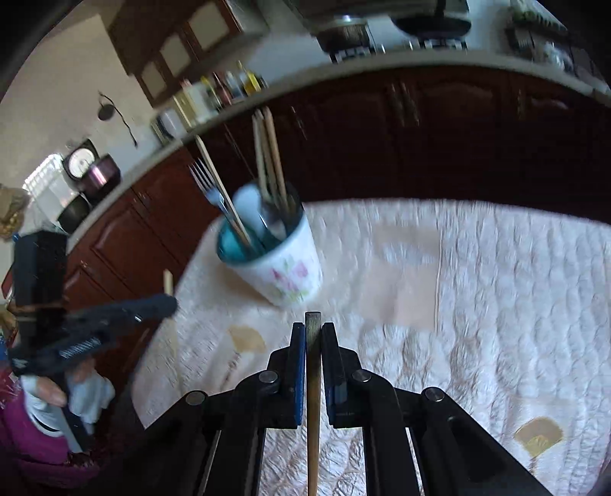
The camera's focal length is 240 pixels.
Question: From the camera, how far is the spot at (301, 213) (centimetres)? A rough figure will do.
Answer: Approx. 26cm

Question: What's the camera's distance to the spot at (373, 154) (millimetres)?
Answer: Approx. 806mm

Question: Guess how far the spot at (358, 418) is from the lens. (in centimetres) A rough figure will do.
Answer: Approx. 7cm

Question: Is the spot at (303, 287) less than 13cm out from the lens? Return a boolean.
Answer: False

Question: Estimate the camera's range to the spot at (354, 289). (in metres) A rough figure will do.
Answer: Approx. 0.30m

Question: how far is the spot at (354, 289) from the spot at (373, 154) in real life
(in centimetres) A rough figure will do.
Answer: Approx. 72cm

